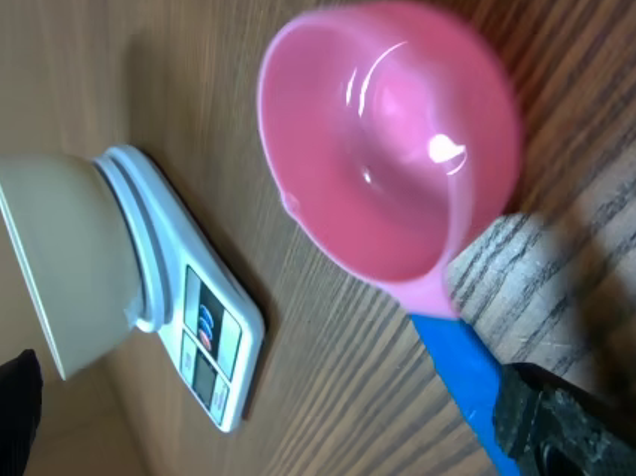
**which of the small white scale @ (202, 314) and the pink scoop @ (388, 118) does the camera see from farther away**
The small white scale

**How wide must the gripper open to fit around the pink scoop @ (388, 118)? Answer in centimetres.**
7.2 centimetres

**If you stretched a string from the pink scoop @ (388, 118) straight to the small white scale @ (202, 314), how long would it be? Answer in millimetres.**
209 millimetres

